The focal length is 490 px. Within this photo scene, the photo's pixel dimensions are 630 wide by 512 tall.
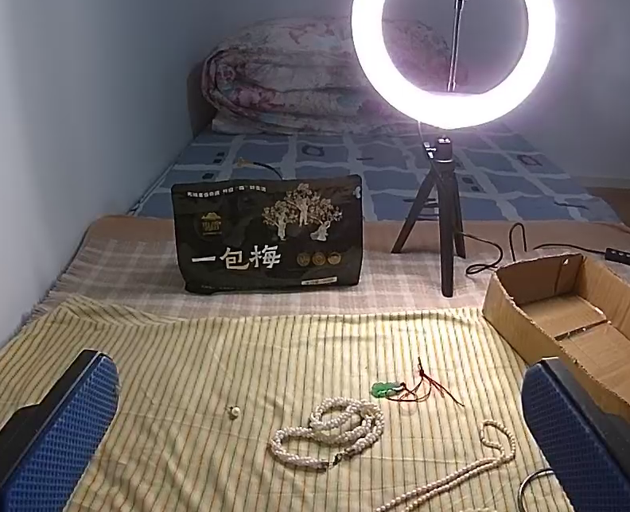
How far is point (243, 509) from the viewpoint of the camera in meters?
0.359

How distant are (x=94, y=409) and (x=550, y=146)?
7.064 ft

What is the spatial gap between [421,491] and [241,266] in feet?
1.182

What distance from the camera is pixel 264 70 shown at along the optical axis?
1.274 m

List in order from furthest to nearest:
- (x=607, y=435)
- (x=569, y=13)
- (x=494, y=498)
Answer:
(x=569, y=13) → (x=494, y=498) → (x=607, y=435)

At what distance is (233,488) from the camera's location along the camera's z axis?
0.373 metres

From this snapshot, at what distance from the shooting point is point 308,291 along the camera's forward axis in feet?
2.104

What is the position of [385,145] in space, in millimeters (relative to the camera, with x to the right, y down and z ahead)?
(190, -295, 1289)

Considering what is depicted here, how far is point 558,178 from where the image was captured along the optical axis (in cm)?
111.1

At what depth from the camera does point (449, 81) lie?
56.7cm

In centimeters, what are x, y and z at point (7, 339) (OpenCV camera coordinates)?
(-37.8, 11.0, 51.5)

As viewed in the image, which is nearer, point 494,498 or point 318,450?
point 494,498

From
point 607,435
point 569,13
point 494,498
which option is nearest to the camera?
point 607,435

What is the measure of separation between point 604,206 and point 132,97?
1028mm

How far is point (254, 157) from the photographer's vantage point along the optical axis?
1.182 m

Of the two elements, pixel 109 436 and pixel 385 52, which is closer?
pixel 109 436

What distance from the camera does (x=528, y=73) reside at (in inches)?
21.61

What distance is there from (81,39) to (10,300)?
0.416 m

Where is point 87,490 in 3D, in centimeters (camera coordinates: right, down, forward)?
(-19.3, 20.4, 35.2)

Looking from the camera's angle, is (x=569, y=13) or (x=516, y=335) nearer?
(x=516, y=335)

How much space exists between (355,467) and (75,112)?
0.628 meters

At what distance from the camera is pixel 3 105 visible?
0.482 m

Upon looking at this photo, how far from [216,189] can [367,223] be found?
0.313m
